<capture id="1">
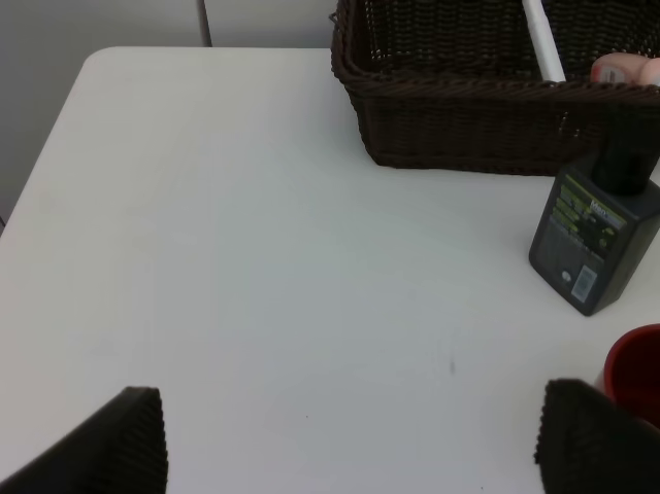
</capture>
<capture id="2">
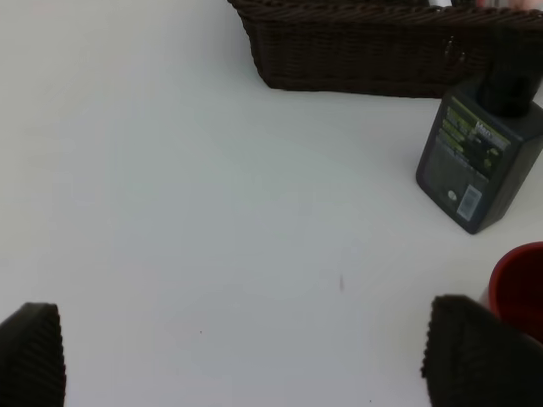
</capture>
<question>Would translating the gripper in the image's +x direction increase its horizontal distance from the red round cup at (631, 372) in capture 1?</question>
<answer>no</answer>
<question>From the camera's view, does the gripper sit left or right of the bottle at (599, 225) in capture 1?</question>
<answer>left</answer>
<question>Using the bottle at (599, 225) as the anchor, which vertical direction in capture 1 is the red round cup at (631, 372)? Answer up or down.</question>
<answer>down</answer>
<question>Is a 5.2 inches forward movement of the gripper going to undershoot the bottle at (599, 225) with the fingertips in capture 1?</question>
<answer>yes</answer>
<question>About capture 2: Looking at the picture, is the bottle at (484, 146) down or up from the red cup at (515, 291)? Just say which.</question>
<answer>up</answer>
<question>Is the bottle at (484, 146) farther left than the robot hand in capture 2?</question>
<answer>no</answer>
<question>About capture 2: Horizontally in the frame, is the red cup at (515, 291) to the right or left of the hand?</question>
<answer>right</answer>
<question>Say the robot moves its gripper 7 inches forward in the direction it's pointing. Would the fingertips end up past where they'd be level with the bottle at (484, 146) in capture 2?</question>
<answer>no</answer>
